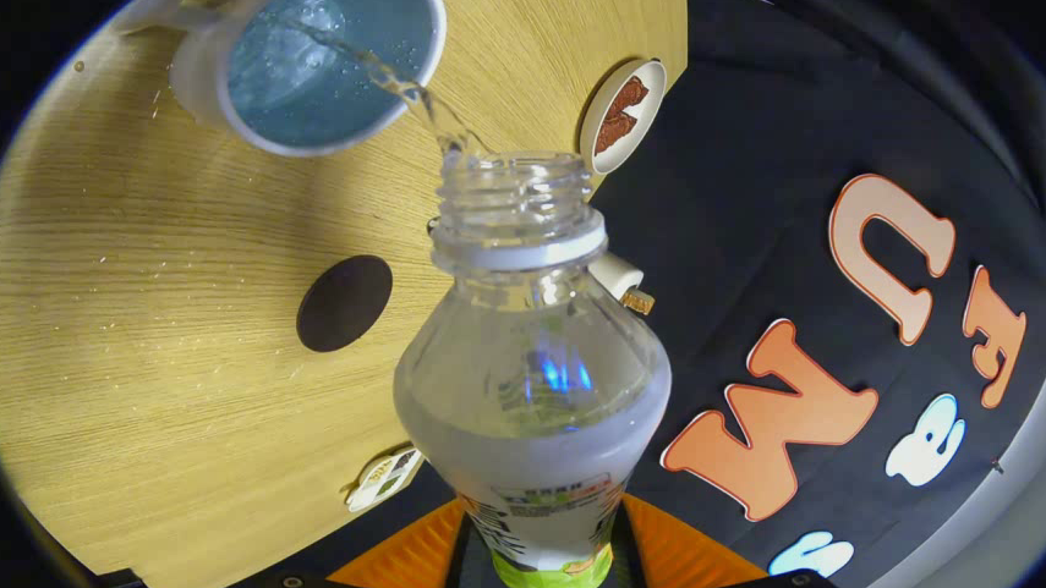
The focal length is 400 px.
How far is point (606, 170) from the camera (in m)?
0.523
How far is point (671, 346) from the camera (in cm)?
63.4
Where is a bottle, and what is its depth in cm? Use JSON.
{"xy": [531, 380], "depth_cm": 7.3}
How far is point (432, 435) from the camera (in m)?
0.075
